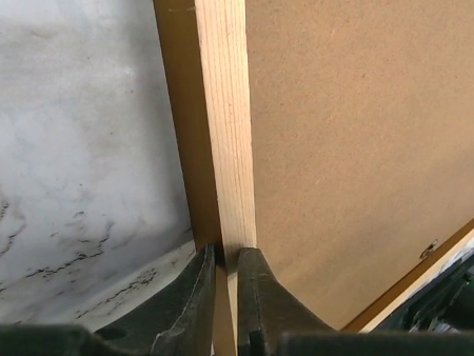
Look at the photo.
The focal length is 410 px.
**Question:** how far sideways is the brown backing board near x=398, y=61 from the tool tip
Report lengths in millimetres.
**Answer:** Close to 70 millimetres right.

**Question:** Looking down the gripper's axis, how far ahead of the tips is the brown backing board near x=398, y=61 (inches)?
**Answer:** About 3 inches.

